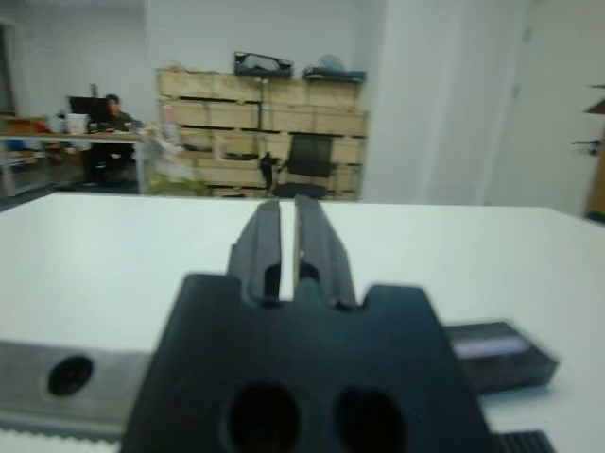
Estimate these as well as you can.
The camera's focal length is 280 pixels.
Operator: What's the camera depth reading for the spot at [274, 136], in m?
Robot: 2.72 meters
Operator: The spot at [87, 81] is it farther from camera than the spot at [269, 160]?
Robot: Yes
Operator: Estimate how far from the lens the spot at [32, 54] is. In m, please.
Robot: 3.08 meters
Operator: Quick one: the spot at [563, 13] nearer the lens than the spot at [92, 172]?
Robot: Yes
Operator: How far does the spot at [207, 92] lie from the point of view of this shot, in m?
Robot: 2.78 meters
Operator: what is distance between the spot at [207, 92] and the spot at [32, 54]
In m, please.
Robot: 2.23 meters
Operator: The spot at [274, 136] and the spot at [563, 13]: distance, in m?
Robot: 2.30 meters
